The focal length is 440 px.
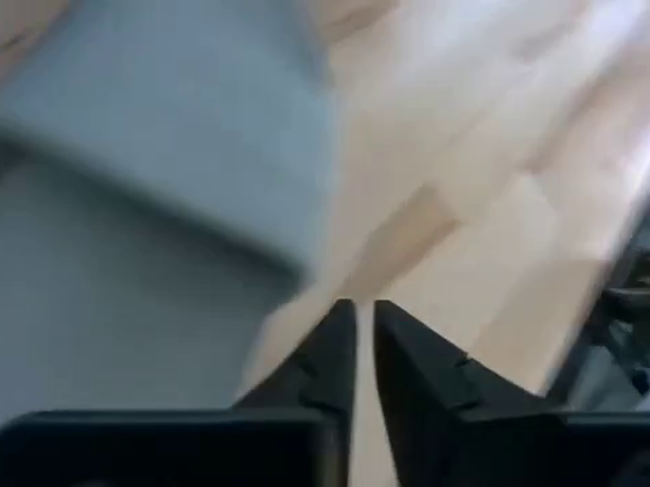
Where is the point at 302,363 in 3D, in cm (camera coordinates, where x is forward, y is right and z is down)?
(7.1, -0.4, 1.9)

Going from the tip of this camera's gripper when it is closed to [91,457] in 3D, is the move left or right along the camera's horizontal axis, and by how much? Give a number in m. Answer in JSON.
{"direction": "left", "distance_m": 0.031}

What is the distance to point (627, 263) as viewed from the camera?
0.293 m

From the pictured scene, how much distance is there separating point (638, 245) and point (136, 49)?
1.099 feet

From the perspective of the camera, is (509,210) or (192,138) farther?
(509,210)

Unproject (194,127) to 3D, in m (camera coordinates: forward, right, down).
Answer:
(0.175, -0.052, -0.046)

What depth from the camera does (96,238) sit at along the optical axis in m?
0.155

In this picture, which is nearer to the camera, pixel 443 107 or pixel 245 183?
pixel 245 183

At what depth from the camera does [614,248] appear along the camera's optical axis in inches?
12.63

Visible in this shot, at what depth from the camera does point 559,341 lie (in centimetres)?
27.4

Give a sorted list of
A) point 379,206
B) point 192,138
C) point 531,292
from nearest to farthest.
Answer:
1. point 192,138
2. point 379,206
3. point 531,292

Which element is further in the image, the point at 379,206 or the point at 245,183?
the point at 379,206

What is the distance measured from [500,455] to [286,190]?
161 mm

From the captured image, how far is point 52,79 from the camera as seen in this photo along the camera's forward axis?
0.154 m

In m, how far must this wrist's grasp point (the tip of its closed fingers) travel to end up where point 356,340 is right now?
0.029

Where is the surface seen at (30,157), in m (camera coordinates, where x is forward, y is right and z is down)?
(0.150, -0.100, -0.029)

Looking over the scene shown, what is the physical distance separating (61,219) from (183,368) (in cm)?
6.8

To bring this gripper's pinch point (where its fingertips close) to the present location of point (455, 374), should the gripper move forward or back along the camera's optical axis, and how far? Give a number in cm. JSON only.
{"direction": "back", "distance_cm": 4.2}

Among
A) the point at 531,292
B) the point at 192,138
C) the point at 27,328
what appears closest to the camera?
the point at 27,328

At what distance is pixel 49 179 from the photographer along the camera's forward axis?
0.151 m

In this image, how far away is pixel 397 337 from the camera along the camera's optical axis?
0.082 metres

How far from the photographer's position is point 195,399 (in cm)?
16.3

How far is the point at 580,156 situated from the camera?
0.327 meters

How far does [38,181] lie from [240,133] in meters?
0.076

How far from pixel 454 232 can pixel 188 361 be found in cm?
15.8

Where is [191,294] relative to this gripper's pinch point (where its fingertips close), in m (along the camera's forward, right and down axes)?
(0.059, -0.063, -0.001)

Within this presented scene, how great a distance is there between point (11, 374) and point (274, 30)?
177 millimetres
